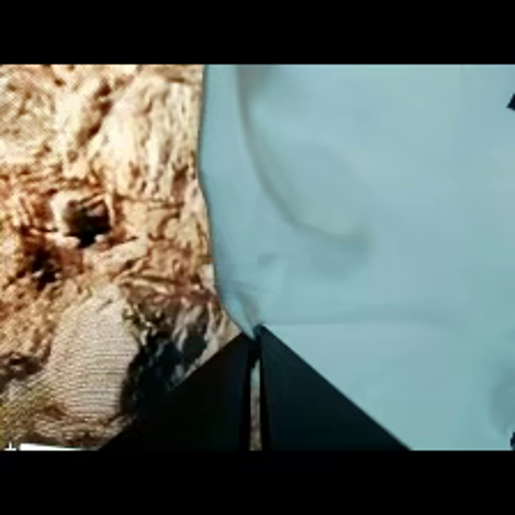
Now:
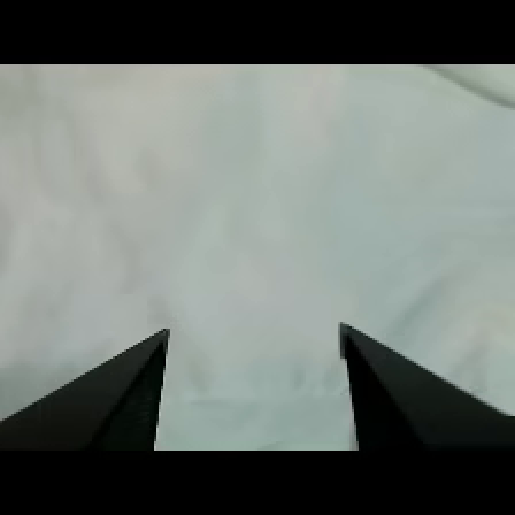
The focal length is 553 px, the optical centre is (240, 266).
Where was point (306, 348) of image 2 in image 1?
out of view
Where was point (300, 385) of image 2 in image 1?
out of view
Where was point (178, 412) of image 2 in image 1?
out of view
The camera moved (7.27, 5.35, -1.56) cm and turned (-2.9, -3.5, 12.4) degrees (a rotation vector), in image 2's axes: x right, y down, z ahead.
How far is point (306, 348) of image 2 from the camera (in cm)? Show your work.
In image 1: out of view, so can't triangulate
Depth ≈ 30.1 cm
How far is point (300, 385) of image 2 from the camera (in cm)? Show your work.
In image 1: out of view, so can't triangulate
Depth ≈ 30.5 cm
